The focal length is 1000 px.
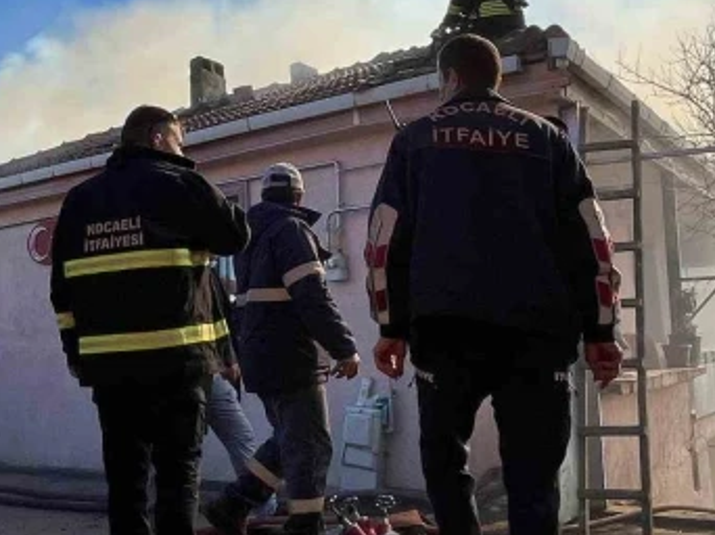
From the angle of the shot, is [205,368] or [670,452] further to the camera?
[670,452]

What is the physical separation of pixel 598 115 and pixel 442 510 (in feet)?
20.4

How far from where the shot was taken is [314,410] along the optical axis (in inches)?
178

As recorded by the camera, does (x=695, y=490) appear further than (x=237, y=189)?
Yes

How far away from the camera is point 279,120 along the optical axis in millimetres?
8848

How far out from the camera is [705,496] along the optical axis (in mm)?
13005

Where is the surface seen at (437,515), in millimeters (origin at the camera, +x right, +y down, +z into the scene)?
(236, 741, 3094)

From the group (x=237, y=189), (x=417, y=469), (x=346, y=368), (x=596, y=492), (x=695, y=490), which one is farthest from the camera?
(x=695, y=490)

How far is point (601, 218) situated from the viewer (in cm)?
305

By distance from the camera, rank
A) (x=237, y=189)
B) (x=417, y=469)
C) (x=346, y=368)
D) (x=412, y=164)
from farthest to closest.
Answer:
(x=237, y=189), (x=417, y=469), (x=346, y=368), (x=412, y=164)

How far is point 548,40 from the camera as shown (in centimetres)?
745

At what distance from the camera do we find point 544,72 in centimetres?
756

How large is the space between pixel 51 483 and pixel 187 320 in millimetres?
6419

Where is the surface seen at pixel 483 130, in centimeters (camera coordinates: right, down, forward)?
(37, -41, 301)

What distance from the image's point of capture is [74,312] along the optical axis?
3354mm

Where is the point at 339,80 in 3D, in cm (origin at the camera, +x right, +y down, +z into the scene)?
(-19, -196, 1039)

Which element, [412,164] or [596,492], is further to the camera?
[596,492]

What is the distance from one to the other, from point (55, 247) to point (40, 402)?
25.3 ft

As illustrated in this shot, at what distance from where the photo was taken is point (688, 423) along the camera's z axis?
11674 millimetres

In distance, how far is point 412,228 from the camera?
3074 mm

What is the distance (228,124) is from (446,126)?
21.2 feet

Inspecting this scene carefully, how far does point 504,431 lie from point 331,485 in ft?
18.4

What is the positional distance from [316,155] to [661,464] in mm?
4600
